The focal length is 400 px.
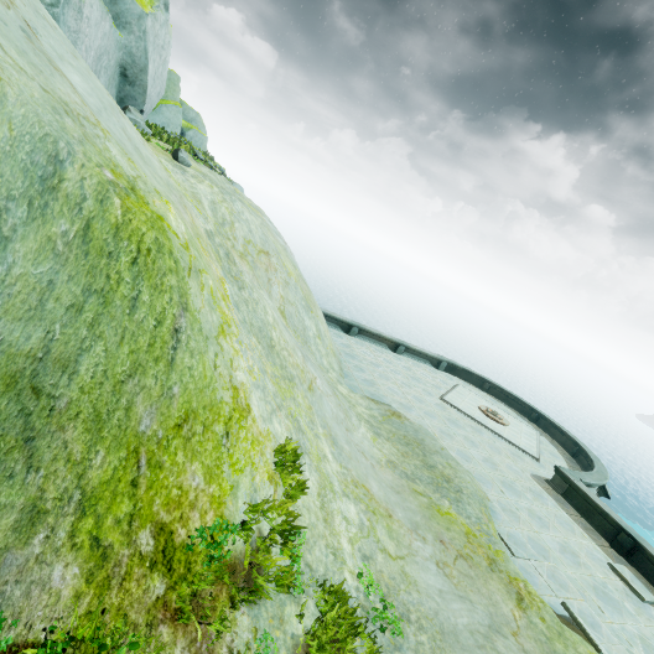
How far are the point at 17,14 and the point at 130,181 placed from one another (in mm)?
2315

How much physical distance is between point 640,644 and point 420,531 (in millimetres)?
6915

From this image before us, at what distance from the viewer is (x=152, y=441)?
4373 millimetres

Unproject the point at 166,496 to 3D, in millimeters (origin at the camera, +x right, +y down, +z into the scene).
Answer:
(-1807, 1921, 4407)

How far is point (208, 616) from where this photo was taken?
169 inches

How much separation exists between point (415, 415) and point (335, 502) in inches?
427

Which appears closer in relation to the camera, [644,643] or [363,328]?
[644,643]

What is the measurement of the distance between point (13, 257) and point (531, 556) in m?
13.4

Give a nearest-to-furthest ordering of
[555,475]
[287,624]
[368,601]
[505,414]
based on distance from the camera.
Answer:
[287,624] → [368,601] → [555,475] → [505,414]

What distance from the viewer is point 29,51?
14.2 feet

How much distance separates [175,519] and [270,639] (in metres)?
2.04

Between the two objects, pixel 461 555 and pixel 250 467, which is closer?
pixel 250 467

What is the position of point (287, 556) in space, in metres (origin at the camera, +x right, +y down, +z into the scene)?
(-0.55, 3.26, 5.43)

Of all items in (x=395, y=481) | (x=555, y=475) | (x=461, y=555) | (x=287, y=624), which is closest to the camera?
(x=287, y=624)

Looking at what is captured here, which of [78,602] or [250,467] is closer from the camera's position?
[78,602]

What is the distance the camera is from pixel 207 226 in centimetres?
785

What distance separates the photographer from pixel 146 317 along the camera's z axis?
4.38m

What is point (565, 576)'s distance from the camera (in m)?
10.8

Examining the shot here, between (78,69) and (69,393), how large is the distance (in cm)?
479

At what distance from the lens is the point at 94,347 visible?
402 centimetres

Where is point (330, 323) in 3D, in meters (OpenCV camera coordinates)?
(0.22, -0.12, 25.13)

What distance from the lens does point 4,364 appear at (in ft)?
11.9

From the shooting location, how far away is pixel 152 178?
239 inches
